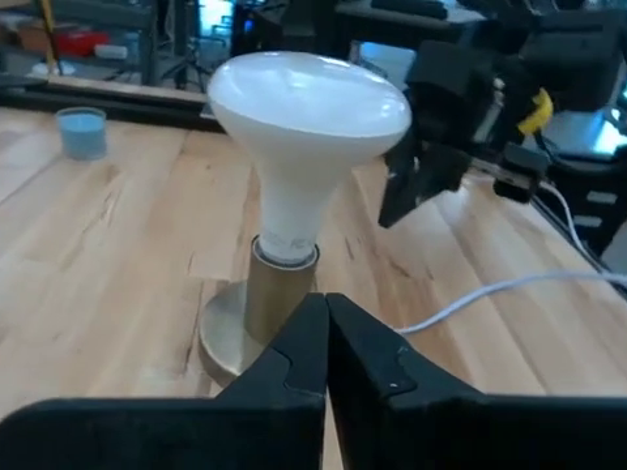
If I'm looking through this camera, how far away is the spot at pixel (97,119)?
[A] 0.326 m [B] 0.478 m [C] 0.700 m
B
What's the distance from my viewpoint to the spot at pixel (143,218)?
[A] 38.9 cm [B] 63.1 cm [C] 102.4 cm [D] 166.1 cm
A
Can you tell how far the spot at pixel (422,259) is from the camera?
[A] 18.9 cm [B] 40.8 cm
B
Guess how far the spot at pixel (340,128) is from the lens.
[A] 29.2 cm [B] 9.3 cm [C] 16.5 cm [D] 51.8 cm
C
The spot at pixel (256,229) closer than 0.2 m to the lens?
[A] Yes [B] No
B
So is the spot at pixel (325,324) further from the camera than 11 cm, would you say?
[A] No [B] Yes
A
